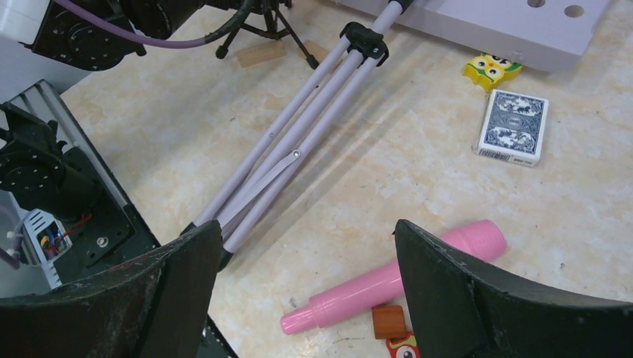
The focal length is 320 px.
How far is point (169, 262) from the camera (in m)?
0.094
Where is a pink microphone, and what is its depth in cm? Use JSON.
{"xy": [370, 290], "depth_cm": 31.5}
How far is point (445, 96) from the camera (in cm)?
43.6
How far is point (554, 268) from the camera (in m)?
0.324
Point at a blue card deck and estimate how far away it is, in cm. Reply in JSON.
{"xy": [513, 128], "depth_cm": 37.9}
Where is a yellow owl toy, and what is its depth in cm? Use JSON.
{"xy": [491, 70], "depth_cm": 42.0}
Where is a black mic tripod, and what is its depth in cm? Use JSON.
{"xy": [271, 16], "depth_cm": 47.8}
